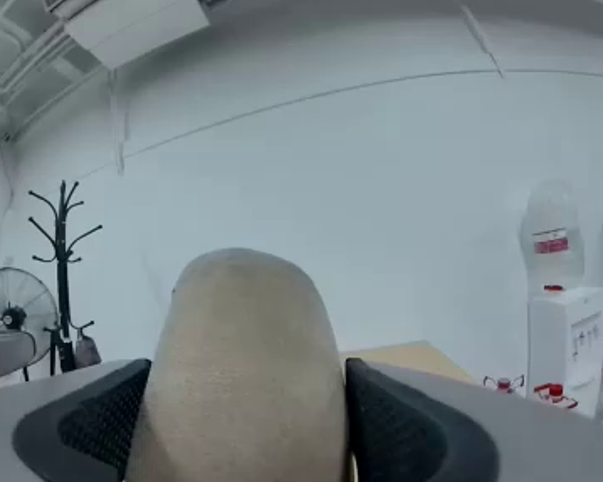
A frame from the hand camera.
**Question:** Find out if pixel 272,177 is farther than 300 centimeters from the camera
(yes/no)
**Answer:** no

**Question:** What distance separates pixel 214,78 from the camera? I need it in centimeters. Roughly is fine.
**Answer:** ~163 centimeters

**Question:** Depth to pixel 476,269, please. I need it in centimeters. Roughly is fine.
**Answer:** ~134 centimeters

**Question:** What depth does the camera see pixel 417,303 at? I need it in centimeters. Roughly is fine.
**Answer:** ~135 centimeters

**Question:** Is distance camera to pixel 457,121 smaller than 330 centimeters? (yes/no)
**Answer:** yes

